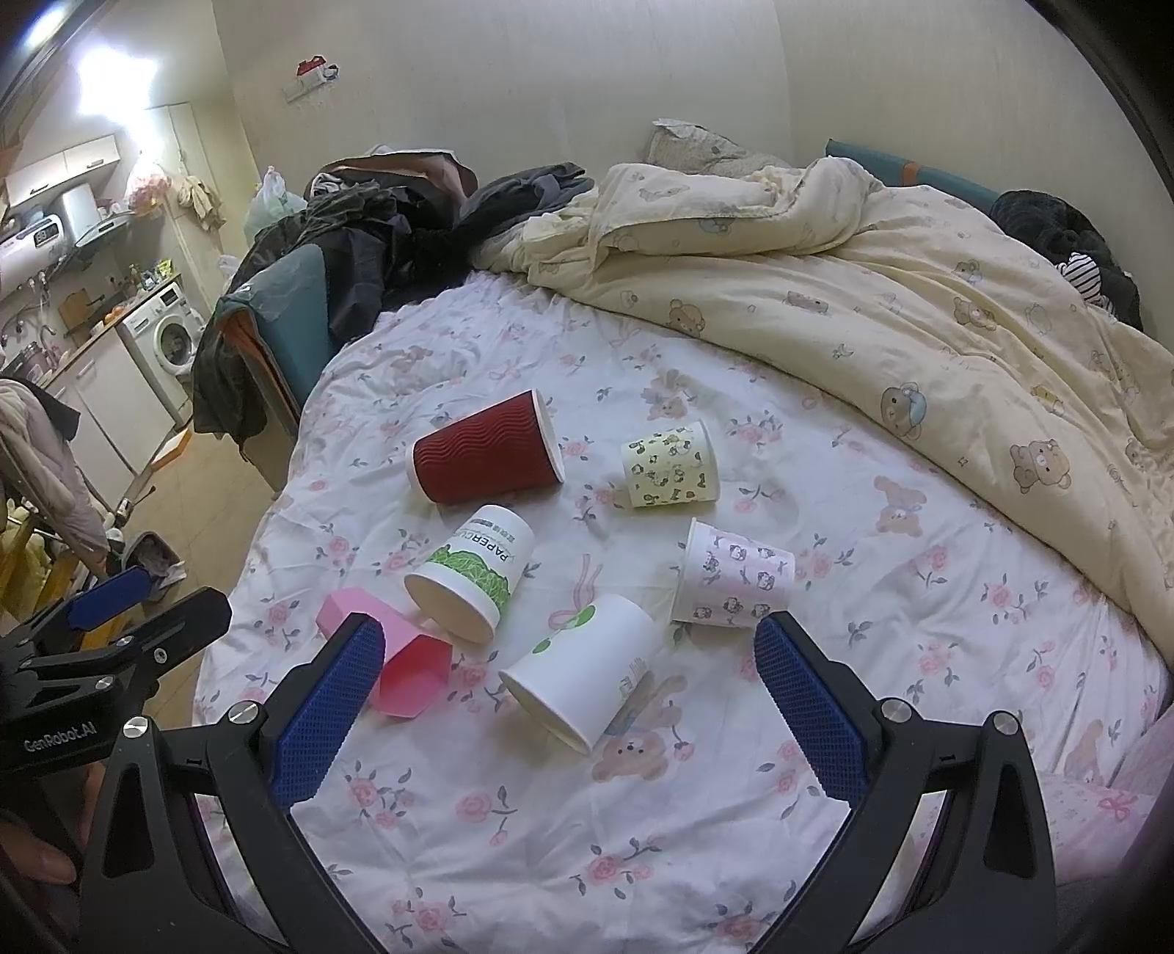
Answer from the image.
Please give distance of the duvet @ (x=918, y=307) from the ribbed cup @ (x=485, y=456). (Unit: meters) Approximately 0.54 m.
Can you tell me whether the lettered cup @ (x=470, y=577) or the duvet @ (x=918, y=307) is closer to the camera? The lettered cup sits closer.
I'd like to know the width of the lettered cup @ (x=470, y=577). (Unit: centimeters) Around 6 cm across.
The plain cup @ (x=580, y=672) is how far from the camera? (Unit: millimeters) Close to 220 mm.
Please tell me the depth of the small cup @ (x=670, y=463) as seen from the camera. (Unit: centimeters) Its depth is about 33 cm.
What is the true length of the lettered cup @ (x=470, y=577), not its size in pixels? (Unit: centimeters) close to 9 cm
